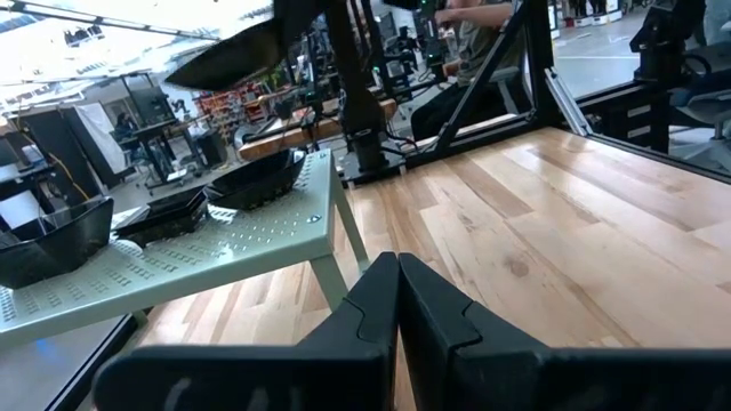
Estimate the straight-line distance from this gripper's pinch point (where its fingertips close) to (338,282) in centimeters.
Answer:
13.3

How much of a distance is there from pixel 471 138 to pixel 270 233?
597 millimetres

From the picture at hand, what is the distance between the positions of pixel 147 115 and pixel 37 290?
4127 mm

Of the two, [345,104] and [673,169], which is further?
[345,104]

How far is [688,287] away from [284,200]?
329mm

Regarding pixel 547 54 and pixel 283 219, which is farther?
pixel 547 54

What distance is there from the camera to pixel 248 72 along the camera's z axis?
0.875ft

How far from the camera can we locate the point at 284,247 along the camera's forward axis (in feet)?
0.717

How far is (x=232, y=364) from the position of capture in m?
0.034

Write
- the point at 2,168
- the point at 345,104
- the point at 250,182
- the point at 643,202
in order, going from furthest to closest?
the point at 2,168 → the point at 345,104 → the point at 643,202 → the point at 250,182

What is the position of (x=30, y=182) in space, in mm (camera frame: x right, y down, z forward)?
(-2889, -225, 3124)

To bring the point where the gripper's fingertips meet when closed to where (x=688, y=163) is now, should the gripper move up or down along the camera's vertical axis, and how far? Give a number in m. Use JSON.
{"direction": "up", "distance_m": 0.074}

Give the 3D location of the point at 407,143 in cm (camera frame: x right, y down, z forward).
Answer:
(8.5, -14.2, 80.8)

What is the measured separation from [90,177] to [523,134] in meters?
3.937

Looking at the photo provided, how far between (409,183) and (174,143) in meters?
3.784

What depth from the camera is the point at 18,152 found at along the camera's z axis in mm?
3098

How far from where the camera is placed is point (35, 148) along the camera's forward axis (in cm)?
314.1

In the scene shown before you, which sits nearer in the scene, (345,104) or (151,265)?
(151,265)

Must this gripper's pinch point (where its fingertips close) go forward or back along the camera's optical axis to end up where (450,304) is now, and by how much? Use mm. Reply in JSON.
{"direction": "back", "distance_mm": 37}

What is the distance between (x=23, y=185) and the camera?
3.097m

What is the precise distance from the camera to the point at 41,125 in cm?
319.0

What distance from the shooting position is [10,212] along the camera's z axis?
2994 millimetres

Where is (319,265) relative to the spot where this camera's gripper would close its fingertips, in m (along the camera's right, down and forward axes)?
(-0.041, 0.016, 0.120)

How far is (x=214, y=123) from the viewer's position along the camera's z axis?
377.1 centimetres

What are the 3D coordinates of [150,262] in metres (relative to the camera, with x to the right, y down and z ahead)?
(-0.153, 0.038, 0.257)

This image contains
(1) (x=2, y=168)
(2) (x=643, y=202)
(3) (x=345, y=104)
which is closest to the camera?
(2) (x=643, y=202)

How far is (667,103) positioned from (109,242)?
88.8 cm
